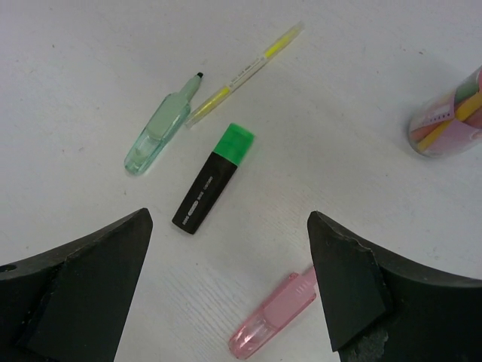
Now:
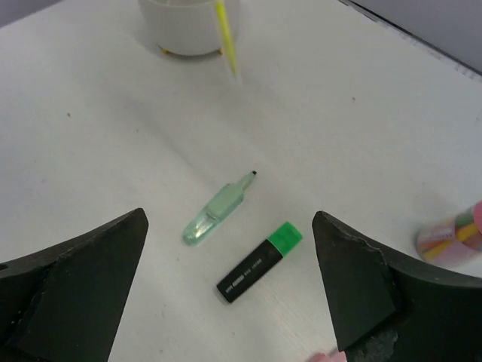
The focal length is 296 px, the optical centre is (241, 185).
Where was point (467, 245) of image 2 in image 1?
[468, 124]
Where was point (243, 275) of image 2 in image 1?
[197, 200]
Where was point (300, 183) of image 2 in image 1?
[260, 78]
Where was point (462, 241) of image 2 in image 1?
[463, 120]
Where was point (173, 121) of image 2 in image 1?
[94, 25]
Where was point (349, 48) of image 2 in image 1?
out of view
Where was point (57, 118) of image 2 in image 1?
out of view
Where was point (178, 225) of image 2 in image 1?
[119, 154]
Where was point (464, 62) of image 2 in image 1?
out of view
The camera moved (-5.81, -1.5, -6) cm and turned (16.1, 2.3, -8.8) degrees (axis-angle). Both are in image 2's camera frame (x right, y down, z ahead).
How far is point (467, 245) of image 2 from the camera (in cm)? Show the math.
In image 1: (468, 124)
Lens distortion: small
Without the rotation = (468, 124) rotated by (-16.1, -2.3, 8.8) degrees = (449, 242)
Shift in x = 449 - 467 = -18 px
Pixels from centre = 449 - 241 = 208 px
Depth = (focal length * move right - pixels from centre * move ahead) / shift = (296 * (-5.81) - 208 * (-6)) / (-18) = (-1719.76 - (-1248)) / (-18) = -471.76 / (-18) = 26.2 cm
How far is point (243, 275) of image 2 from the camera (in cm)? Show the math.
In image 1: (197, 200)
Lens distortion: small
Without the rotation = (197, 200) rotated by (-16.1, -2.3, 8.8) degrees = (174, 278)
Shift in x = 174 - 243 = -69 px
Pixels from centre = 174 - 241 = -67 px
Depth = (focal length * move right - pixels from centre * move ahead) / shift = (296 * (-5.81) - (-67) * (-6)) / (-69) = (-1719.76 - 402) / (-69) = -2121.76 / (-69) = 30.8 cm
